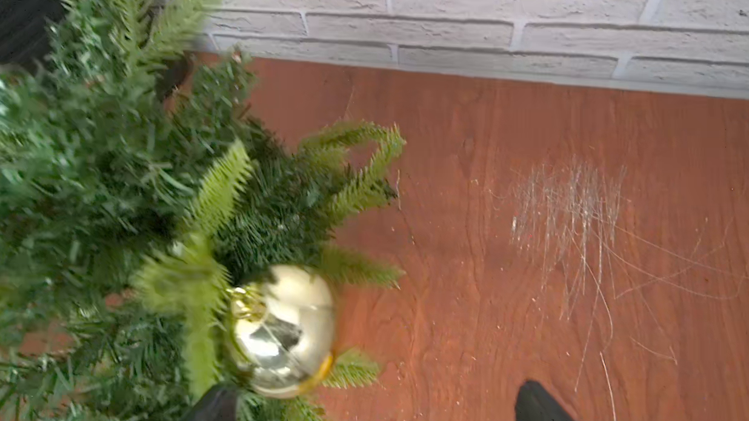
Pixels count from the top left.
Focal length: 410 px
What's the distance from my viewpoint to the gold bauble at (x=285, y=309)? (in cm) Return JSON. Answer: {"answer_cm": 17.3}
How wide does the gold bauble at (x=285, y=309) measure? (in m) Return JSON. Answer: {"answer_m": 0.044}
